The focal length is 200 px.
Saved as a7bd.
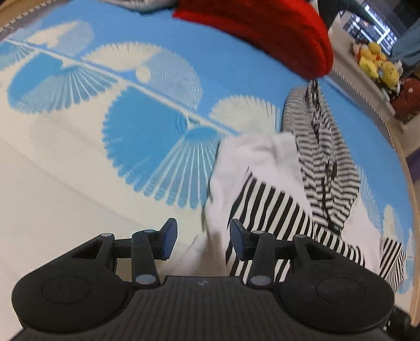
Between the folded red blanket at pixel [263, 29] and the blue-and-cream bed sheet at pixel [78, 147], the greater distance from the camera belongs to the folded red blanket.
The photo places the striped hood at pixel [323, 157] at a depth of 14.1 in.
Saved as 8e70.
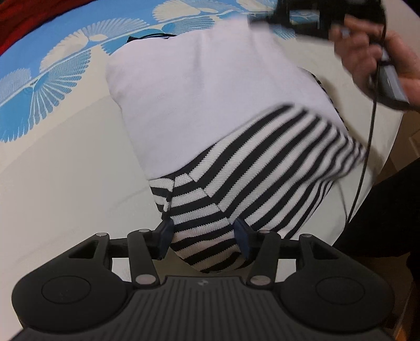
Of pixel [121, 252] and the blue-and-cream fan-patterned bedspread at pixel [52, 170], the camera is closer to pixel [121, 252].
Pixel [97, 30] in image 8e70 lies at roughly 12.5 in from the camera.
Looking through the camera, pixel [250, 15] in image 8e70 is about 15.7 in away.
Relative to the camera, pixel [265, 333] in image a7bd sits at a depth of 1.4 in.
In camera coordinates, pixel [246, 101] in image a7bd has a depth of 14.9 in.
